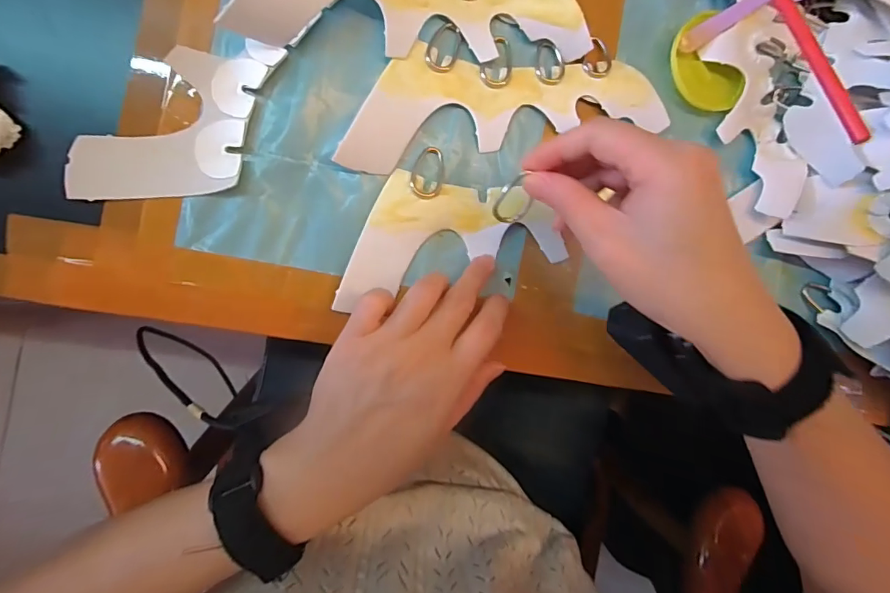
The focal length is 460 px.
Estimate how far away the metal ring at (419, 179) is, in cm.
28.8
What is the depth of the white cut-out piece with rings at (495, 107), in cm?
29.2
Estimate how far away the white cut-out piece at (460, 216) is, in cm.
29.1
